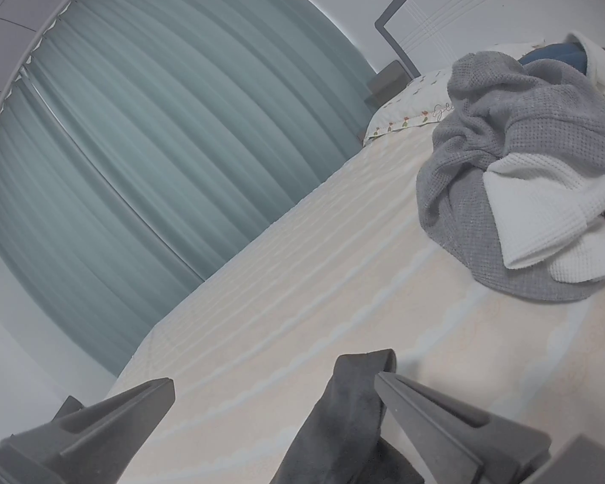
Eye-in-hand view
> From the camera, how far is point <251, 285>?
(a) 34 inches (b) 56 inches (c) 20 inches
c
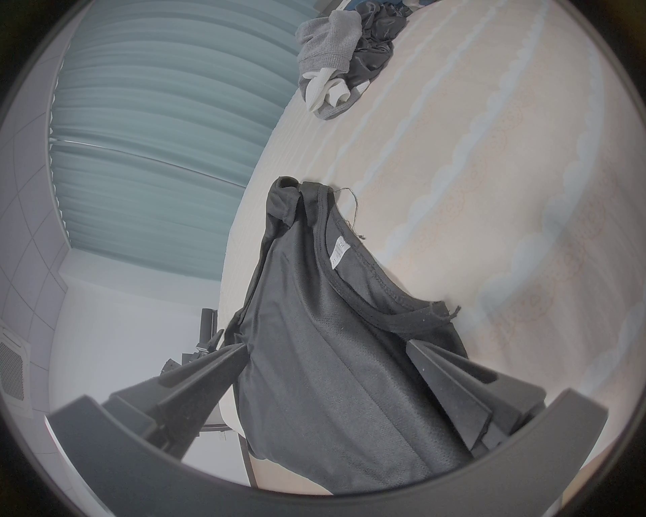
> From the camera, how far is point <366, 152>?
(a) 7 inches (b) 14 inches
a
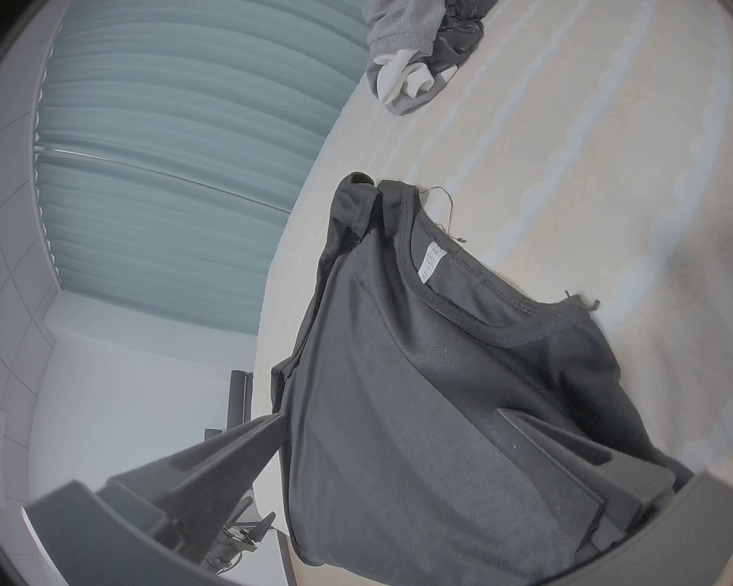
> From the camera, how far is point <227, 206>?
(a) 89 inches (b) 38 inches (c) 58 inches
c
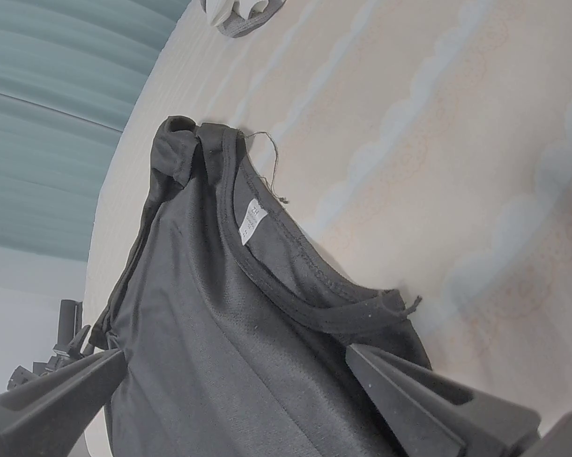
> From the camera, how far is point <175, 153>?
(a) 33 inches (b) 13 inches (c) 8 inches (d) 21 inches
c
